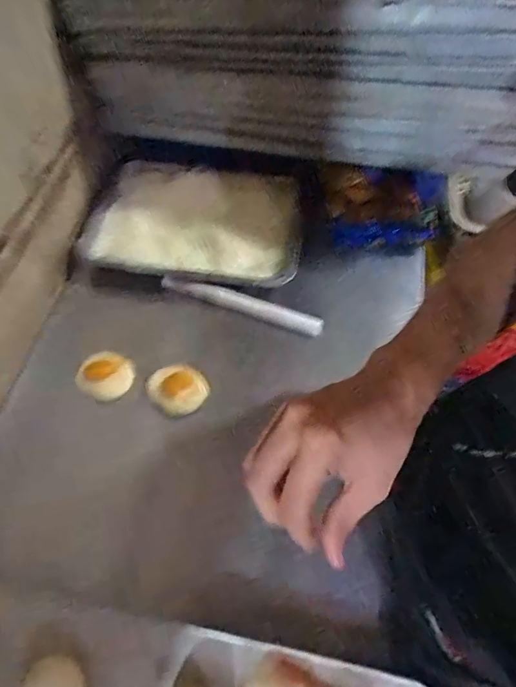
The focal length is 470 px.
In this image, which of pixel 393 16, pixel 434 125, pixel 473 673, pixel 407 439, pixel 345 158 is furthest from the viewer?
pixel 345 158

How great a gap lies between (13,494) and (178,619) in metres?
0.263

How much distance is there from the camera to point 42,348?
2.307ft

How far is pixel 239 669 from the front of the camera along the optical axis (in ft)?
1.525

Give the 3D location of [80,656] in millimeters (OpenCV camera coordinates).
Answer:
(-177, 311, 468)

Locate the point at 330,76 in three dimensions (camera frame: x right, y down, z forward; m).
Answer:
(0.095, -0.349, 0.614)

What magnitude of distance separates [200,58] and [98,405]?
1.607 feet

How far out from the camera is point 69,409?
0.625 meters

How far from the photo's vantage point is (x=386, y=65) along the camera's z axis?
607 mm

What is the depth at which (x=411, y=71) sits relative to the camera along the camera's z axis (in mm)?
610

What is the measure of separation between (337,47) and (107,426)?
57.8 centimetres

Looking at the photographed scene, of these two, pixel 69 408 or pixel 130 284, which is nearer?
pixel 69 408

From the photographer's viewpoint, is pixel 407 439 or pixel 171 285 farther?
pixel 171 285

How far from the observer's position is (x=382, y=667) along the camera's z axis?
1.481 feet

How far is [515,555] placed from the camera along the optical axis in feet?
0.993

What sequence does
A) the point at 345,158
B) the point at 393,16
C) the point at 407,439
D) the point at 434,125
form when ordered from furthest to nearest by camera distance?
the point at 345,158 > the point at 434,125 > the point at 393,16 > the point at 407,439

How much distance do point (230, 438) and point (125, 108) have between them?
52.6cm

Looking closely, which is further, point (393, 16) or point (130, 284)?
point (130, 284)

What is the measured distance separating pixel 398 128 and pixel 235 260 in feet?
0.974

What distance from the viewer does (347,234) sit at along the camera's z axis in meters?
0.790

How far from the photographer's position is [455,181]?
0.838 metres

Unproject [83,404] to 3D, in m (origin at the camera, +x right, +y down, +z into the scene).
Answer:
(-0.234, 0.082, 0.632)

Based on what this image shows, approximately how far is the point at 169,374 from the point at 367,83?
46.7 cm
